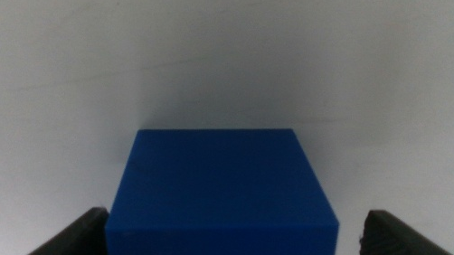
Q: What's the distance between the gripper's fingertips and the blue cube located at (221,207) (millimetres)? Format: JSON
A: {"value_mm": 21}
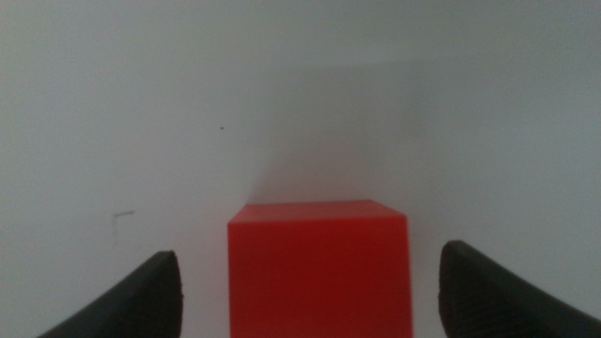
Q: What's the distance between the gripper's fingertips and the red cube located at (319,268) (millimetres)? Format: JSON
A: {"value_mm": 31}
